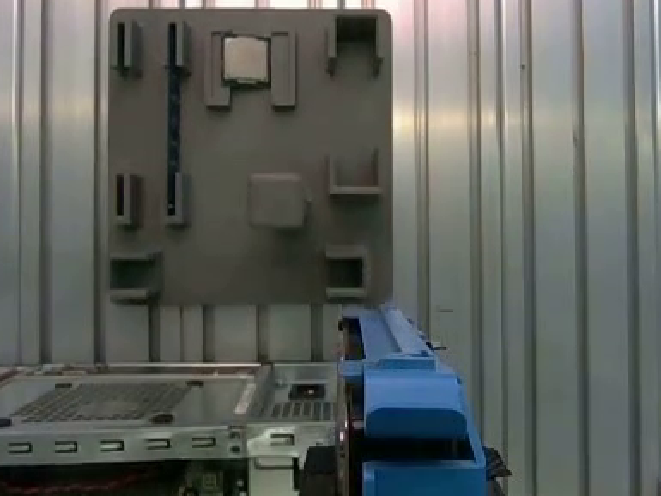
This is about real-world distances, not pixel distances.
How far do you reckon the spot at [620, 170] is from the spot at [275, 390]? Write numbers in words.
Three hundred three millimetres.
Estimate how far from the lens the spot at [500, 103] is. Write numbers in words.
Five hundred eight millimetres.
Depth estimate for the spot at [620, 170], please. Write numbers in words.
Five hundred six millimetres.
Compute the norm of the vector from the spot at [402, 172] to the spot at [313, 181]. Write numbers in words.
Sixty-seven millimetres.
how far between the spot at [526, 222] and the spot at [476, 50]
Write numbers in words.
One hundred thirty-six millimetres.
